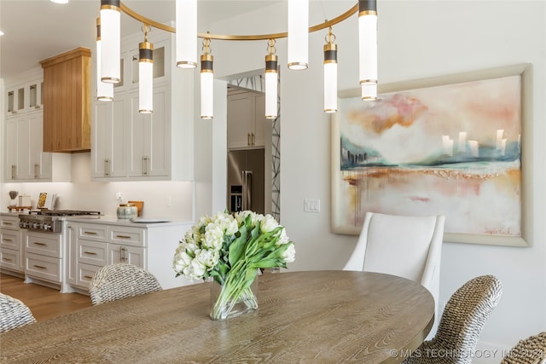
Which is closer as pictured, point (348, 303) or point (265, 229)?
point (265, 229)

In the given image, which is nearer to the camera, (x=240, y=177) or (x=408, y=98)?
(x=408, y=98)

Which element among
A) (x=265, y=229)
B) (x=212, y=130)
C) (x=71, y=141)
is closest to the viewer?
(x=265, y=229)

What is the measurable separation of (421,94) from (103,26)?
95.8 inches

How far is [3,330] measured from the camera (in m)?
1.52

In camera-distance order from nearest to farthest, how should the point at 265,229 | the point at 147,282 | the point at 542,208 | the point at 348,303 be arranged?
the point at 265,229
the point at 348,303
the point at 147,282
the point at 542,208

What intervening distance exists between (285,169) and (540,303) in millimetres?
2218

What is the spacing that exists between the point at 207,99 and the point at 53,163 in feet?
15.9

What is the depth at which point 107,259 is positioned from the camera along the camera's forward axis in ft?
15.4

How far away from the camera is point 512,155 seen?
112 inches

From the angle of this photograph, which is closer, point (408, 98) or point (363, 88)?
point (363, 88)

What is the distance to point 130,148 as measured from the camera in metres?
5.00

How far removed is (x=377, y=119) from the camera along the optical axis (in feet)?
11.3

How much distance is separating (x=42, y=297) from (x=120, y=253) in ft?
4.31

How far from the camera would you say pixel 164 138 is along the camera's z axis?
4645 mm

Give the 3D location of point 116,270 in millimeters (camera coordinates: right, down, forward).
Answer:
(-759, 430, 2107)

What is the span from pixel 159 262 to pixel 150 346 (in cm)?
321

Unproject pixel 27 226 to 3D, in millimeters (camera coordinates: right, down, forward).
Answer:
(-3168, 573, 5617)

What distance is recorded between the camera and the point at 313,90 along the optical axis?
12.6 feet

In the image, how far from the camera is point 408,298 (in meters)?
1.92

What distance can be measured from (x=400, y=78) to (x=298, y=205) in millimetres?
1394

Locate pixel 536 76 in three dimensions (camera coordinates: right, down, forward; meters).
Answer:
(1.69, -0.68, 2.79)

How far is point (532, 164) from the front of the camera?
109 inches
